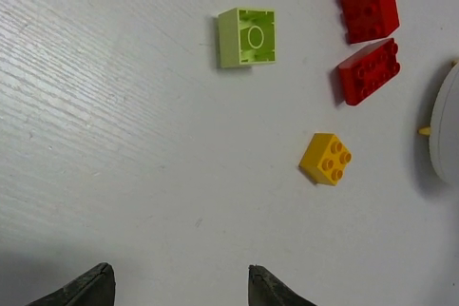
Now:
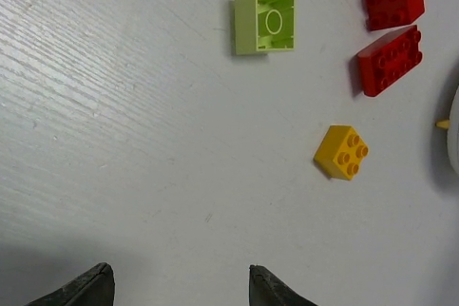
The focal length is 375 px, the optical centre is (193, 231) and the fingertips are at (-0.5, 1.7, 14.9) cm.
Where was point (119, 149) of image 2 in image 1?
[111, 158]
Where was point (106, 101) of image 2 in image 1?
[98, 112]
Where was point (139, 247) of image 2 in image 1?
[132, 251]
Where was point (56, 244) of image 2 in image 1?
[52, 249]
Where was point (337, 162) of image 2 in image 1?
[322, 168]
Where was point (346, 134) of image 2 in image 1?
[329, 141]
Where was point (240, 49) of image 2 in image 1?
[225, 63]
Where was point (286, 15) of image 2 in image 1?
[267, 31]
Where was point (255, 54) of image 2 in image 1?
[240, 67]
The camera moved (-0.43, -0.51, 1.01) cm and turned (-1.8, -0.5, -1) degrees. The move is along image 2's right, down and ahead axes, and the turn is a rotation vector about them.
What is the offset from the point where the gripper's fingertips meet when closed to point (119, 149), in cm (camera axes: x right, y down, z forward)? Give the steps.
Match in image 1: (111, 158)
Lens distortion: small
Without the rotation = (111, 158) rotated by (1.8, 0.5, 1) degrees = (115, 144)
Disparity in y = 144 - 149 = -5 px, too small to triangulate
Depth by eye ≈ 20.9 cm
Right of the camera = (x - centre x) × depth / focal length = (119 - 193) × 20.9 / 375 = -4.1 cm
Down from the camera = (y - centre y) × depth / focal length = (149 - 231) × 20.9 / 375 = -4.6 cm
Offset = (right, down, depth) - fingertips = (-4.1, -4.6, 20.9) - (-0.5, 1.7, 14.9) = (-3.6, -6.3, 6.0) cm
Between the fingers? no
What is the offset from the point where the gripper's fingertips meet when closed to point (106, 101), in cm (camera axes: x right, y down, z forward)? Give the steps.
Match in image 1: (98, 112)
Lens distortion: small
Without the rotation = (98, 112) rotated by (1.8, 0.5, 1) degrees = (103, 98)
Disparity in x = 103 - 106 = -3 px, too small to triangulate
Depth by eye ≈ 19.8 cm
Right of the camera = (x - centre x) × depth / focal length = (106 - 193) × 19.8 / 375 = -4.6 cm
Down from the camera = (y - centre y) × depth / focal length = (101 - 231) × 19.8 / 375 = -6.9 cm
Offset = (right, down, depth) - fingertips = (-4.6, -6.9, 19.8) - (-0.5, 1.7, 14.9) = (-4.1, -8.6, 4.9) cm
Between the fingers? no
